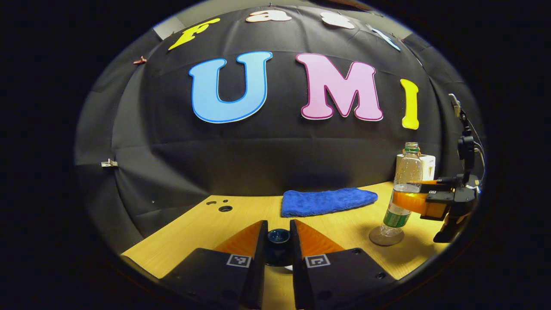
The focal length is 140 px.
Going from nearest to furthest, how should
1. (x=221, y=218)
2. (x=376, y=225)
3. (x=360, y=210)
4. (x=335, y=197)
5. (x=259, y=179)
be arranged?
1. (x=376, y=225)
2. (x=360, y=210)
3. (x=221, y=218)
4. (x=335, y=197)
5. (x=259, y=179)

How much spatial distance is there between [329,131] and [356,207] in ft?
1.027

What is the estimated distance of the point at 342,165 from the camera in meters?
0.482

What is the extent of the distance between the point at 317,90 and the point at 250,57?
28.4 cm

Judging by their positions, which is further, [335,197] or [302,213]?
[335,197]

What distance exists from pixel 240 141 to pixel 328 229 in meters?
0.419

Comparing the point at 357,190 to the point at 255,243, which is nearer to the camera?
the point at 255,243

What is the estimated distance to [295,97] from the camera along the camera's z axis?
1.360 feet

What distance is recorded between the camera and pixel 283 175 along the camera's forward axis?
1.676 ft

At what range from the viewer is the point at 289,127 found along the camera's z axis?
44.6 cm

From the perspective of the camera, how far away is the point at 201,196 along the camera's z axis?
579 mm

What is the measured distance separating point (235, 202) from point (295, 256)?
1.712 ft

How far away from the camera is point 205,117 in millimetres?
416

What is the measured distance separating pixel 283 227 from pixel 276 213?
3.87 inches

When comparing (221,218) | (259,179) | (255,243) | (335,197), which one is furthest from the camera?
(259,179)

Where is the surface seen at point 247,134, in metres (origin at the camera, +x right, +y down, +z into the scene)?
(-0.095, -0.084, 0.456)

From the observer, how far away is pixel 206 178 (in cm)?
53.5

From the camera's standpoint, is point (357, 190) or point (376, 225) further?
point (357, 190)

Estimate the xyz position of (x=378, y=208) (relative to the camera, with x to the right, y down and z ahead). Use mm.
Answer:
(343, 195, 326)

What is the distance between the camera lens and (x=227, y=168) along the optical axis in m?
0.513

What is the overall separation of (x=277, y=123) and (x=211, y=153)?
0.277 metres

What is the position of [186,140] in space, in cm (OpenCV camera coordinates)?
(-35.7, -7.4, 45.9)

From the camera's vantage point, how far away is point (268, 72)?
1.283ft
